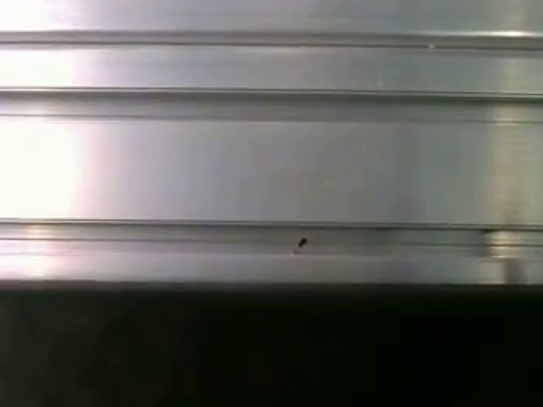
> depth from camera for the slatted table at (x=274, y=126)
From the viewpoint of this photo, the slatted table at (x=274, y=126) is 19.6cm away.
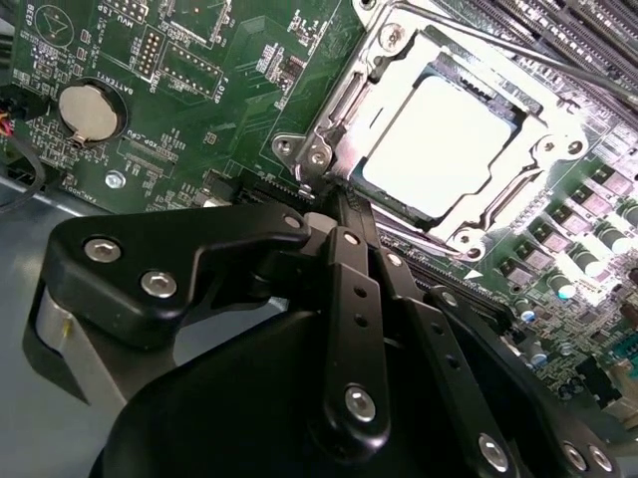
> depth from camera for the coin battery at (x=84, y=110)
From the viewpoint of this photo, the coin battery at (x=84, y=110) is 13.8cm away.
